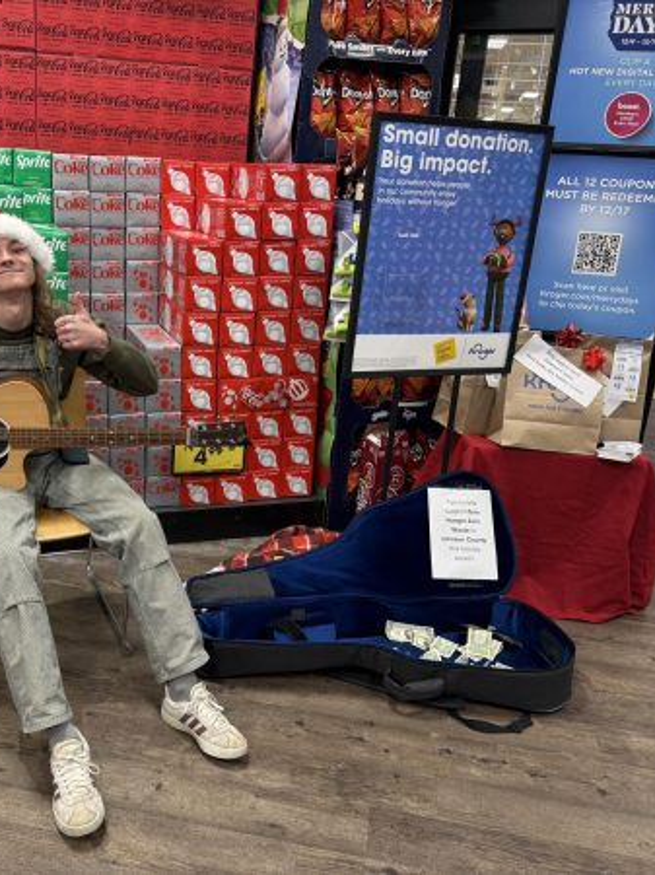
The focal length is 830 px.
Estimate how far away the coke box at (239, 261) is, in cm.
327.5
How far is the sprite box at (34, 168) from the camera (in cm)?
311.7
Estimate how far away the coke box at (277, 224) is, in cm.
328.5
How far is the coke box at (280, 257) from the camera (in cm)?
332.8
